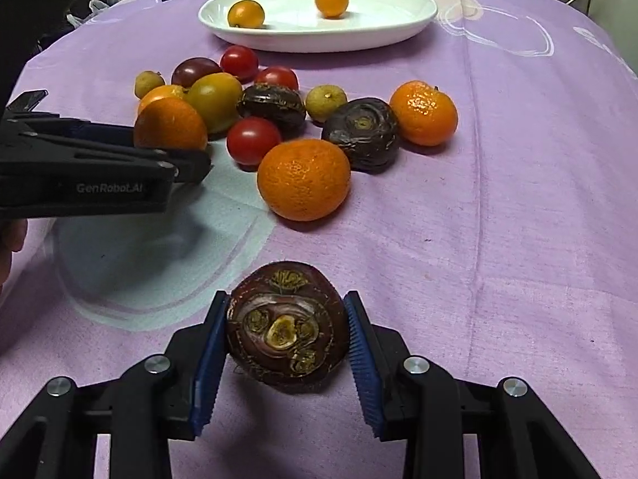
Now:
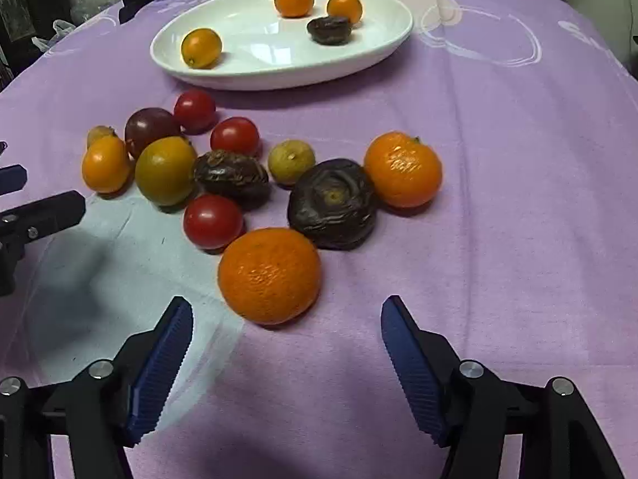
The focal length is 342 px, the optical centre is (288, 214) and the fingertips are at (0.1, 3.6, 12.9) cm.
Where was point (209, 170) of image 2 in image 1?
[256, 95]
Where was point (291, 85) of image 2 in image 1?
[326, 50]
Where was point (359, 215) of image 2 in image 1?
[385, 139]
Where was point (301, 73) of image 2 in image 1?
[336, 37]
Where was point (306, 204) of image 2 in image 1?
[339, 127]
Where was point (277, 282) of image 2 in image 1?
[314, 171]
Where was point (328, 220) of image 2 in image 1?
[357, 139]
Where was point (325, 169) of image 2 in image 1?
[356, 104]
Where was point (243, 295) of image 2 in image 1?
[281, 181]
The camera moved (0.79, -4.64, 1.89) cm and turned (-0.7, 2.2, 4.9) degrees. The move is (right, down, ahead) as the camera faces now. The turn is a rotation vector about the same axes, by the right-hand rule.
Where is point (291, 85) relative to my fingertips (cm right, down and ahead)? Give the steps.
Match in image 1: (326, 50)
Lens distortion: too large to triangulate
Depth ~ 23.1 cm
Right of the camera ~ 0.3 cm
Down from the camera ~ -9.2 cm
Offset = (right, down, depth) - fingertips = (0.3, -9.2, 23.1) - (0.1, 3.6, 12.9) = (0.2, -12.8, 10.2) cm
Is that point where the fingertips would close? no
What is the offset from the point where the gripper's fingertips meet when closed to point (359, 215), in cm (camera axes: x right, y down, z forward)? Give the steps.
Match in image 1: (385, 139)
Lens distortion: small
With the camera's turn undone = (385, 139) rotated by (0.7, -2.2, -4.9) degrees = (364, 128)
Disparity in y = 128 - 215 = -87 px
Pixels from centre = 128 - 214 = -86 px
Depth = (focal length * move down - pixels from centre * move ahead) / disparity = (342 * (-4.64) - (-86) * 1.89) / (-87) = (-1586.88 - (-162.54)) / (-87) = -1424.34 / (-87) = 16.4 cm
Right of the camera = (x - centre x) * depth / focal length = (359 - 288) * 16.4 / 342 = 3.4 cm
Down from the camera = (y - centre y) * depth / focal length = (215 - 214) * 16.4 / 342 = 0.0 cm
Offset = (right, down, depth) - fingertips = (3.4, 0.0, 16.4) - (0.1, 3.6, 12.9) = (3.3, -3.6, 3.5) cm
Is that point where the fingertips would close? no
